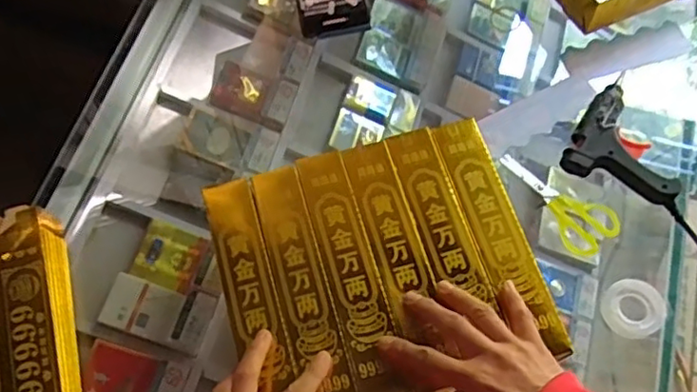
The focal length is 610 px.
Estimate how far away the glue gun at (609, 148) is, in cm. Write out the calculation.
Opposite edges: (598, 93), (668, 206)
Actual span ≈ 12.7 cm
Apparent span = √((668 − 598)² + (206 − 93)²) = 133 px
Distance = focal length × actual span ÷ apparent span = 610 × 12.7 ÷ 133 = 58.2 cm
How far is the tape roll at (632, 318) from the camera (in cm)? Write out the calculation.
Opposite edges: (599, 308), (667, 308)
Actual span ≈ 5.9 cm
Apparent span = 667 − 599 = 68 px
Distance = focal length × actual span ÷ apparent span = 610 × 5.9 ÷ 68 = 52.9 cm
